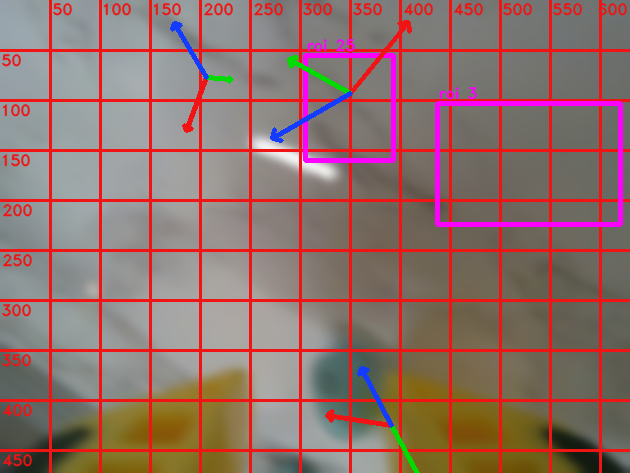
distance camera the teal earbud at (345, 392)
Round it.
Roughly 4 inches.
